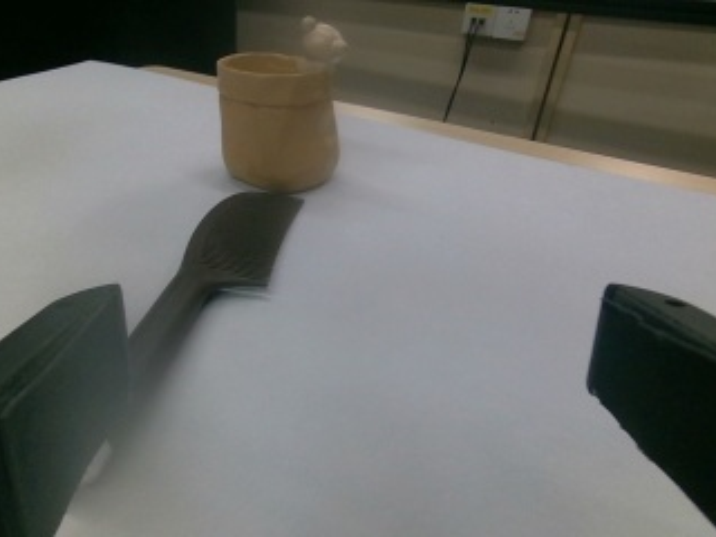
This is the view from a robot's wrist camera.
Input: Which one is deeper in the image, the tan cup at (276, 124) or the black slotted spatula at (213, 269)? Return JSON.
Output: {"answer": "tan cup"}
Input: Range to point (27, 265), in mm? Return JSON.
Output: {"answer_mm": 244}
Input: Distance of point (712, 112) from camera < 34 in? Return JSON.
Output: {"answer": false}
